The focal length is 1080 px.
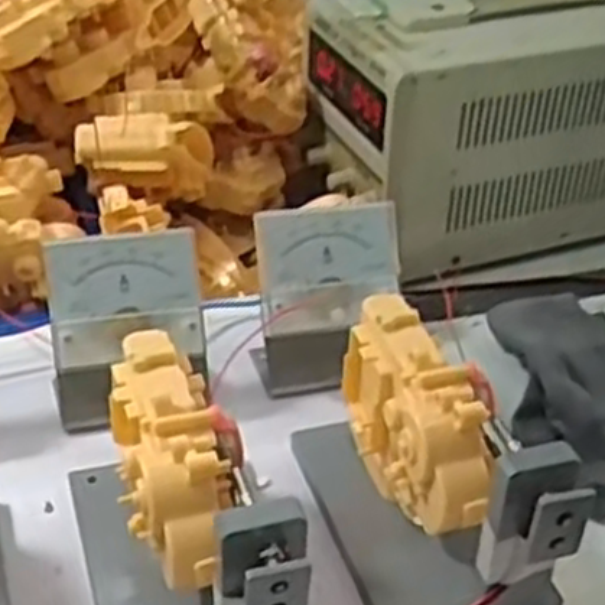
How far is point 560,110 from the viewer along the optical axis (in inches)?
27.17

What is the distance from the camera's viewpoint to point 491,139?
677 millimetres

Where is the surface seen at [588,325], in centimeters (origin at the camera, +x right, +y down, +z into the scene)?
(17.3, 1.4, 65.0)

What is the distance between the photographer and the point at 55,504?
43.9cm

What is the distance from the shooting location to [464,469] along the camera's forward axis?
0.371 meters

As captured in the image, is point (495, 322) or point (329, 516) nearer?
point (329, 516)

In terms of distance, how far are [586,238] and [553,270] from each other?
0.108 ft

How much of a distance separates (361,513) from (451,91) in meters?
0.303

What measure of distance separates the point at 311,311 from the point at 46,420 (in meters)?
0.126

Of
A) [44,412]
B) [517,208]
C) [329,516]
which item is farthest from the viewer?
[517,208]

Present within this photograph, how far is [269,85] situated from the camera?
2.308ft

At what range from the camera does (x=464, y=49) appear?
644 millimetres

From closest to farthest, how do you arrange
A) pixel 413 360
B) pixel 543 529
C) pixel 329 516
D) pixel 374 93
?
1. pixel 543 529
2. pixel 413 360
3. pixel 329 516
4. pixel 374 93

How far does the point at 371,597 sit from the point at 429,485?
53 mm

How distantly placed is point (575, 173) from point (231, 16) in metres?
0.249

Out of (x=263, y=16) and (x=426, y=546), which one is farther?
(x=263, y=16)

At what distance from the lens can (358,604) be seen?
1.315ft

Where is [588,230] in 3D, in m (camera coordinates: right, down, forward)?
(0.201, -0.051, 0.761)

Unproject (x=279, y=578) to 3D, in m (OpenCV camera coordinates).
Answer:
(-0.007, 0.081, 0.315)

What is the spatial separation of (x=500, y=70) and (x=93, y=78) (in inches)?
9.26

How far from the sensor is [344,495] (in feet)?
1.439

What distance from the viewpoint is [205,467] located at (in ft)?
1.132

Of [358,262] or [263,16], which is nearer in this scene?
[358,262]
